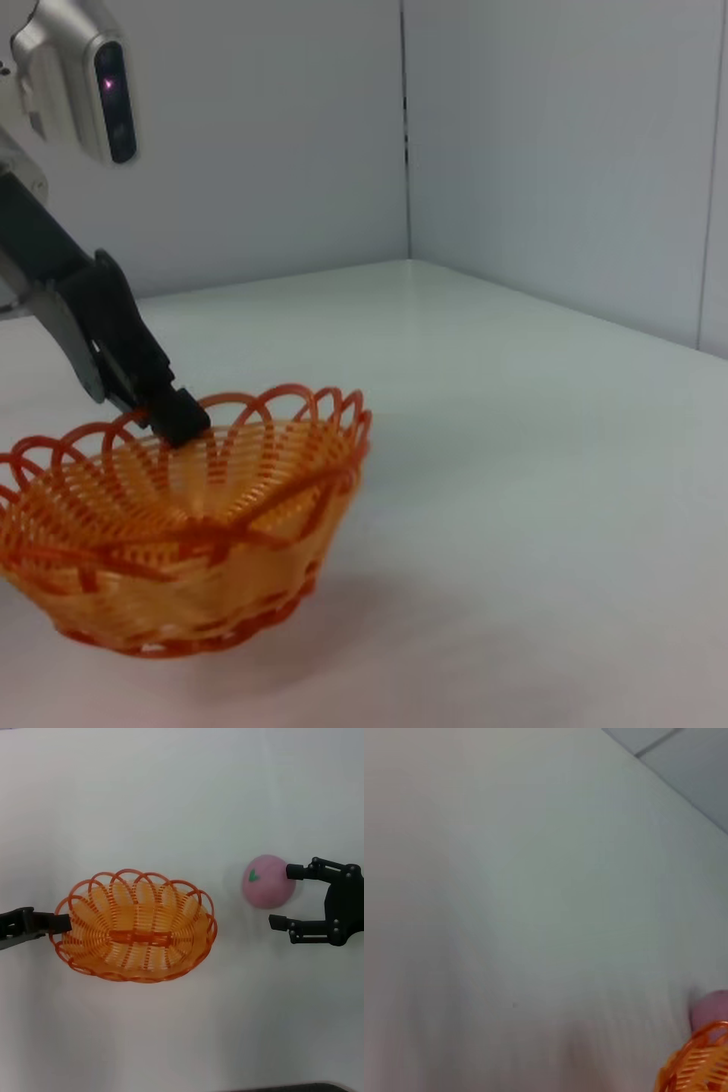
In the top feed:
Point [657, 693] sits 12 inches from the camera.
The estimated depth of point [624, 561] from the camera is 15 inches.
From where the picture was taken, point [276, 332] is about 29 inches away.
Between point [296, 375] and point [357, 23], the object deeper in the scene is point [357, 23].
